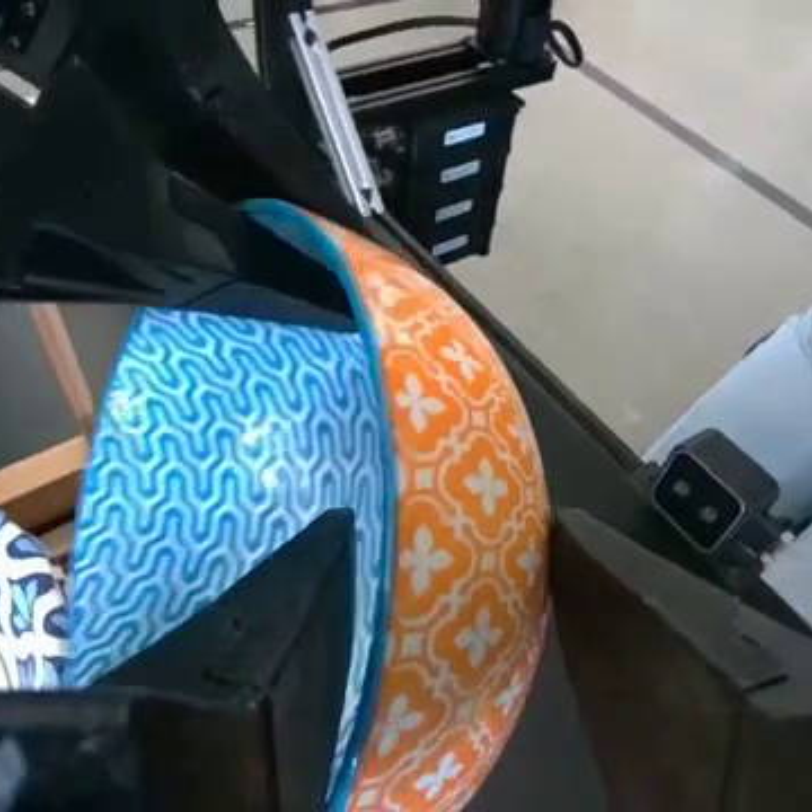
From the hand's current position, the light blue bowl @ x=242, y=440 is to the left.
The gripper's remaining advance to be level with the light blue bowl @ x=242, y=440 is five centimetres.
